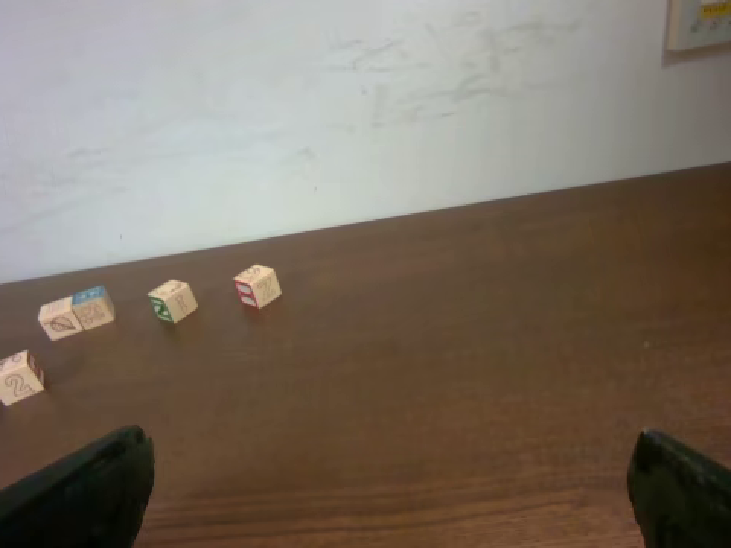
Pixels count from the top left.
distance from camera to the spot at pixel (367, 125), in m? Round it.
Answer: The depth is 0.58 metres.
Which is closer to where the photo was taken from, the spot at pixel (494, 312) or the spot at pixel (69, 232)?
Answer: The spot at pixel (494, 312) is nearer.
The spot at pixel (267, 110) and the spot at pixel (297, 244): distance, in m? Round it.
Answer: Best guess: 0.16 metres.
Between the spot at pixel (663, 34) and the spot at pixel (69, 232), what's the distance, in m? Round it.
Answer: It's about 0.75 metres.
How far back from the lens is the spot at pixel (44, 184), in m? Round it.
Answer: It's roughly 0.63 metres from the lens.
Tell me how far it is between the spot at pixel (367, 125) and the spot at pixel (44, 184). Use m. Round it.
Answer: That's roughly 0.41 metres.
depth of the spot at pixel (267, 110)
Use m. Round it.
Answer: 0.57 metres from the camera.
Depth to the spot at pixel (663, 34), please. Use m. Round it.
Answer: 0.52 metres.
